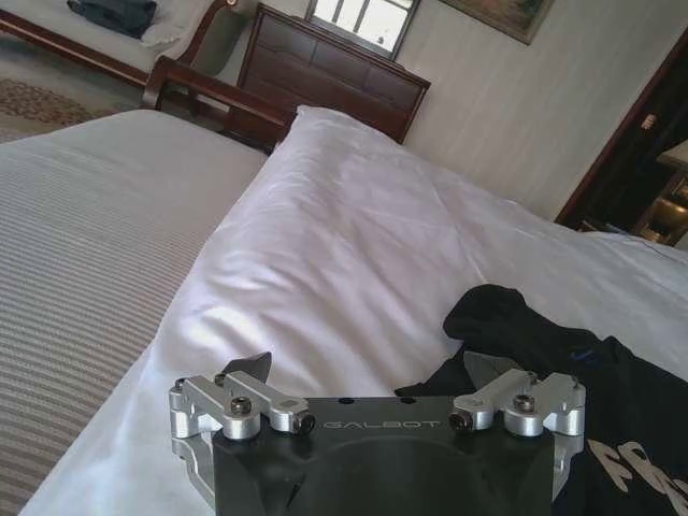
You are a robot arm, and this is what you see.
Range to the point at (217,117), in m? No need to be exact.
Roughly 3.09 m.
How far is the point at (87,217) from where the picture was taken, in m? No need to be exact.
0.65 m, roughly.
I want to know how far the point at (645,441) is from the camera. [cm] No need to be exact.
The depth is 39 cm.
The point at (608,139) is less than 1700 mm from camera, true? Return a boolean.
false
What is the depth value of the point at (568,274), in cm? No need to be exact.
Roughly 84 cm from the viewpoint.
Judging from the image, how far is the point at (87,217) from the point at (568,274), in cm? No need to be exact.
It comes to 87 cm.
